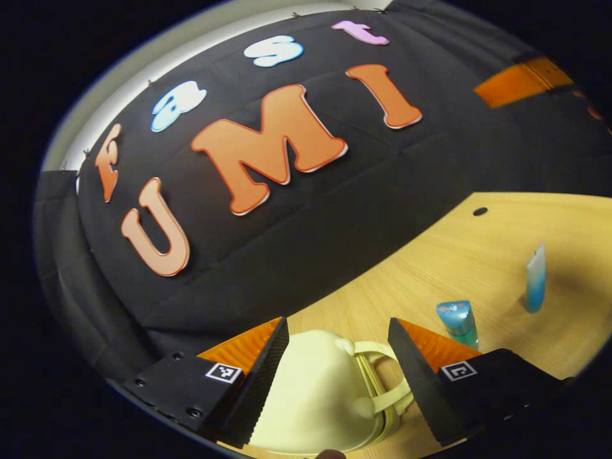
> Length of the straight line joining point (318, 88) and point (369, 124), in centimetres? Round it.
I get 15 centimetres.
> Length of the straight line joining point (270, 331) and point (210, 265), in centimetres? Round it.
I get 35 centimetres.
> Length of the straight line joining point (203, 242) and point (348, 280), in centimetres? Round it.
I get 34 centimetres.
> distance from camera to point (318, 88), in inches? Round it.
Somewhere near 14 inches.
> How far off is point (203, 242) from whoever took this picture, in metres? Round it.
It's 0.40 metres away.
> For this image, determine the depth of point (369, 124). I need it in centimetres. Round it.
Its depth is about 37 centimetres.
